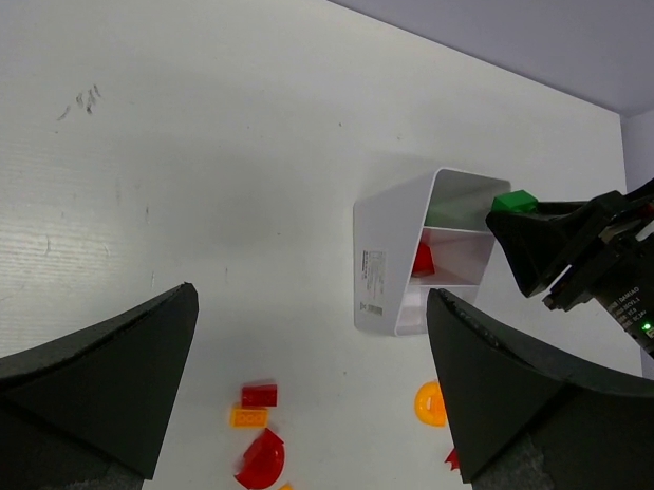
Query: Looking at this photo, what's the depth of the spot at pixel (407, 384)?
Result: 470 mm
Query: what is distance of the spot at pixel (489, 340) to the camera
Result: 94 mm
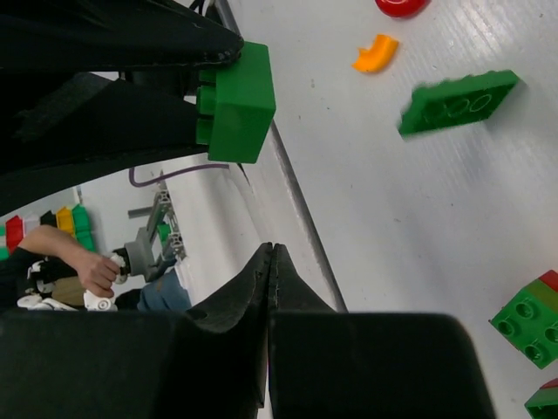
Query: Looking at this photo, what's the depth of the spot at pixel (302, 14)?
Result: 347 mm
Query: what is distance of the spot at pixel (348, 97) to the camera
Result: 313 mm
